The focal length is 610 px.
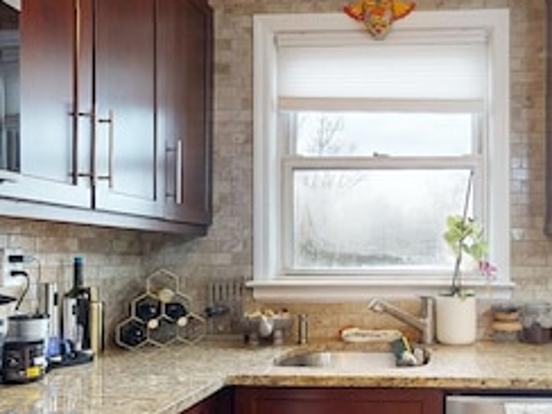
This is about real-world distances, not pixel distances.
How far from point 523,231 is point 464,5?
1.00m

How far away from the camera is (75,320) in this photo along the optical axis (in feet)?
7.53

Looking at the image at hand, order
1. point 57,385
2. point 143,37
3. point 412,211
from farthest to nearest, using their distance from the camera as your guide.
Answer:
point 412,211 > point 143,37 > point 57,385

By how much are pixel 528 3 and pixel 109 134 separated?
1.76 m

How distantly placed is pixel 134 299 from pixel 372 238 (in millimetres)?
1031

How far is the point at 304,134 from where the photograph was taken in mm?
2789

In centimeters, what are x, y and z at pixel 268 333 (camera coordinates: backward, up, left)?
(-251, -52, 1)

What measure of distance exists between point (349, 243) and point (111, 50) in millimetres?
1217

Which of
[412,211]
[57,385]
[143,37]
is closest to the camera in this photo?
[57,385]

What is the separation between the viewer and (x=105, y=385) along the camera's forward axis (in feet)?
6.04

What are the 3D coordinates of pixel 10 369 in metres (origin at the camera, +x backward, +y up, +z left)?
(-1.89, -0.46, 0.71)

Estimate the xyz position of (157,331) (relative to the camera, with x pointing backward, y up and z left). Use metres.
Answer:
(-2.62, -0.51, 0.45)

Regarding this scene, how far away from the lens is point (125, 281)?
2746mm

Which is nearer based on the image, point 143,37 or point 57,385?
point 57,385

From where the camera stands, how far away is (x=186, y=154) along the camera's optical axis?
2558 millimetres

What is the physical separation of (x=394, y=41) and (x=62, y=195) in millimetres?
1555

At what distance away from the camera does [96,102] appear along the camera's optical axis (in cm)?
193

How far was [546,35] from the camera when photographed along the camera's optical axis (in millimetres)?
2453

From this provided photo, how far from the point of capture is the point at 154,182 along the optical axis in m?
2.30

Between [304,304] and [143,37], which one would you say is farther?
[304,304]

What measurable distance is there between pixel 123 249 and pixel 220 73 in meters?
0.86

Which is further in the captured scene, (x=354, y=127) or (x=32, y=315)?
(x=354, y=127)

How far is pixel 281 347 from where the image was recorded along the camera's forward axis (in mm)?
2499
